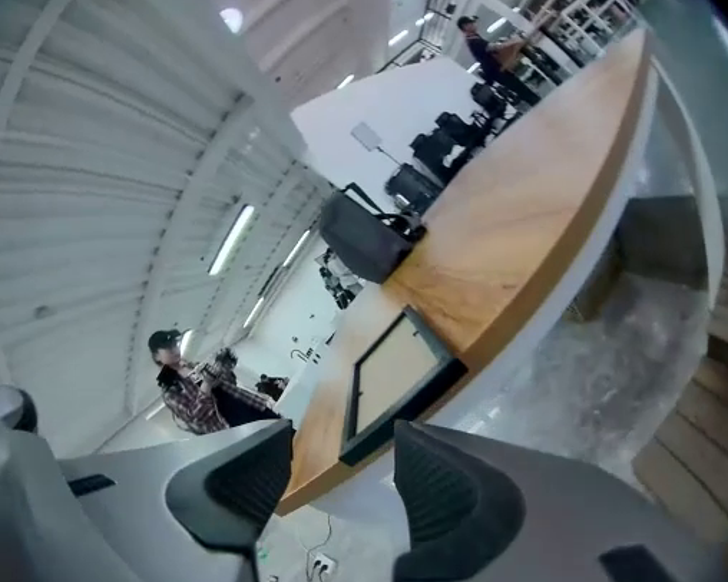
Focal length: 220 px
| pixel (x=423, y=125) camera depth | 3.13 m |
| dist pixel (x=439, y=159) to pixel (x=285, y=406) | 4.45 m |
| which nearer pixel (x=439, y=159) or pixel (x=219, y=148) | Pixel (x=219, y=148) |
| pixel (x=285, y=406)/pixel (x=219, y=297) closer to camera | Pixel (x=285, y=406) |
